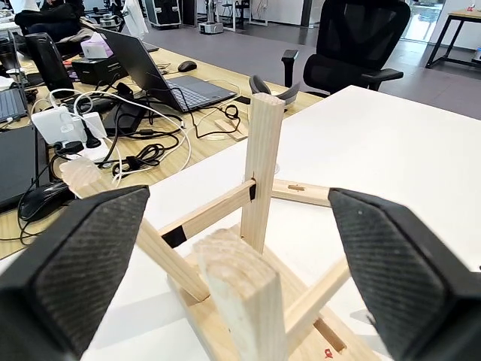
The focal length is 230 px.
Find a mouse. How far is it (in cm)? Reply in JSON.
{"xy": [187, 67], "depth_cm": 111.9}
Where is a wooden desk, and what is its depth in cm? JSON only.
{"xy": [218, 71], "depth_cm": 108.7}
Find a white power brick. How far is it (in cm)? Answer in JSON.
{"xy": [54, 121], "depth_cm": 54.1}
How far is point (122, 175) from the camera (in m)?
0.526
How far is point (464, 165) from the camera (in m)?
0.530
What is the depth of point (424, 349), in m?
0.051
